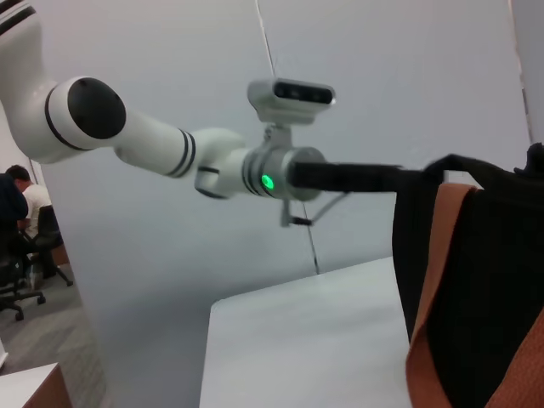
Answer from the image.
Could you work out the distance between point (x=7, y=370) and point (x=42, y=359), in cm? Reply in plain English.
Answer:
Measured point to point, point (x=7, y=370) and point (x=42, y=359) are 20 cm apart.
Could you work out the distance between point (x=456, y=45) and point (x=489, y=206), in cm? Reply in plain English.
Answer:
Measured point to point, point (x=456, y=45) and point (x=489, y=206) are 64 cm apart.
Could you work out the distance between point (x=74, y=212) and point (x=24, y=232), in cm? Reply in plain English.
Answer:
Measured point to point, point (x=74, y=212) and point (x=24, y=232) are 444 cm apart.
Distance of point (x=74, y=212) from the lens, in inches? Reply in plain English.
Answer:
Measured from the camera, point (x=74, y=212) is 33 in away.
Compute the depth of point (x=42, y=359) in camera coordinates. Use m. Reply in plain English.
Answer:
Seen from the camera, point (x=42, y=359) lies at a depth of 3.12 m.
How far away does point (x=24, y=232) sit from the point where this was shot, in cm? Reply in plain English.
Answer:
The distance between the lens and point (x=24, y=232) is 478 cm.
